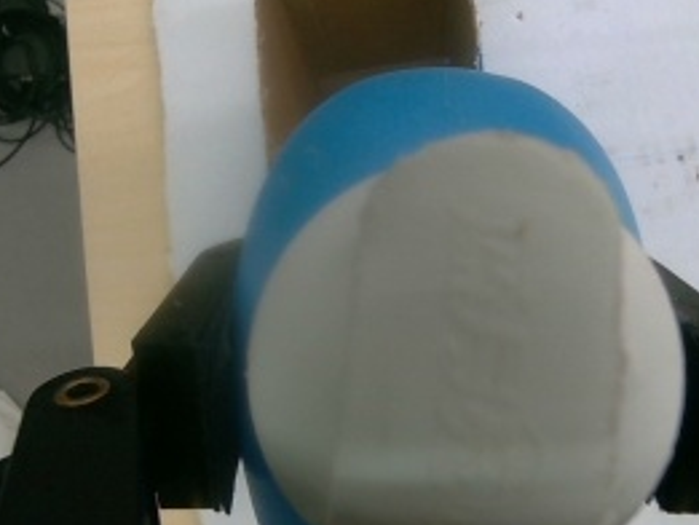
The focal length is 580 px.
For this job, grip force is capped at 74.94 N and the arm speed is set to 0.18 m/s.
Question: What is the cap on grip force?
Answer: 74.94 N

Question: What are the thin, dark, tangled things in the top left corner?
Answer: Cables

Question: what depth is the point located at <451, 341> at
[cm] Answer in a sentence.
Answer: Its depth is about 6.2 cm.

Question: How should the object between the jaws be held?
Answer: Firmly by its opposite sides

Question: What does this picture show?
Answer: A rounded blue and white object is held close to the camera between black gripper fingers, with a brown box-like opening and a white surface behind it.

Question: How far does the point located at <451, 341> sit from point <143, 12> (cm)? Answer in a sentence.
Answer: I'd say 49.9 cm.

